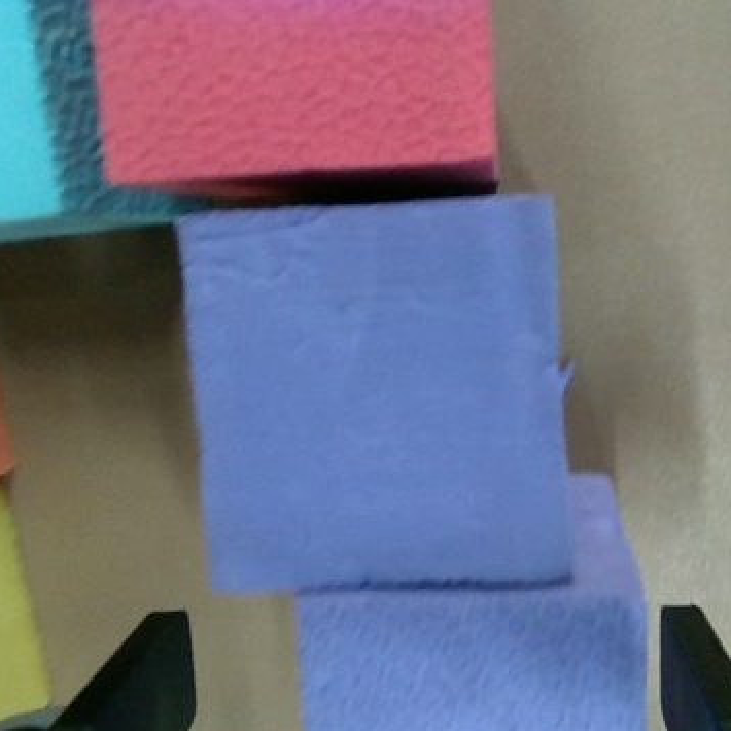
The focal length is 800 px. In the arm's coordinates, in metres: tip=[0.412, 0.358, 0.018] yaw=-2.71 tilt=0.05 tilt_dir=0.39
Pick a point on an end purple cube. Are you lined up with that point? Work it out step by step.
End purple cube: pixel (478, 697)
Going straight down, the gripper lands at: (427, 618)
Gap right in the image ≈ 0.013 m
Gap up in the image ≈ 0.006 m (measured in the arm's xy plane; from this camera angle, the point appears below the landing spot)
Image right, in the arm's axes = (cos(yaw), sin(yaw)) = (cos(-2.71), sin(-2.71)) = (-0.908, -0.418)
Image up, in the arm's axes = (-sin(yaw), cos(yaw)) = (0.418, -0.908)
Move = gap right × image right + gap up × image up = 0.013 × (-0.908, -0.418) + 0.006 × (0.418, -0.908) = (-0.009, -0.011) m
Goal = tip + move = (0.412, 0.358) + (-0.009, -0.011) = (0.403, 0.347) m
Distance to move = √((-0.009)² + (-0.011)²) = 0.014 m
Lined up (within 0.02 m)? 0.014 < 0.02, so yes
